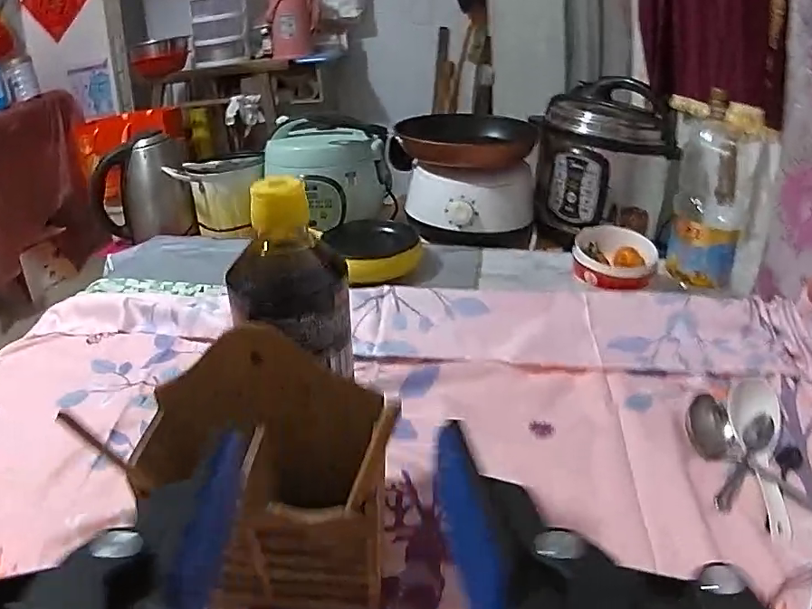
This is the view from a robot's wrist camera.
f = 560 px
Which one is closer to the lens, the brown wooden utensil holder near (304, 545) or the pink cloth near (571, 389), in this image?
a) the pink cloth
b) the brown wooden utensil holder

b)

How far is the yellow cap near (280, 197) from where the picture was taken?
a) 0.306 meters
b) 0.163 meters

a)

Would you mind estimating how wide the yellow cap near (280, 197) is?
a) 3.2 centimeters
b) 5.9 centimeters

a)

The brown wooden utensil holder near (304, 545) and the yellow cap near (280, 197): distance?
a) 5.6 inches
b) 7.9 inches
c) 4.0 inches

b)

